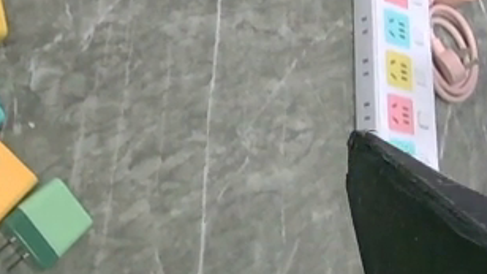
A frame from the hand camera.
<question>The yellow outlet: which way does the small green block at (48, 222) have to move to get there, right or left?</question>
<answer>right</answer>
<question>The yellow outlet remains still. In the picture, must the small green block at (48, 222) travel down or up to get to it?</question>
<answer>up</answer>
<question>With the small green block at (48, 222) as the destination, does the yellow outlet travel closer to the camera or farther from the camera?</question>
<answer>closer</answer>
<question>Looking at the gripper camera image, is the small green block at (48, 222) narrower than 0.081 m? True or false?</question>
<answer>true</answer>
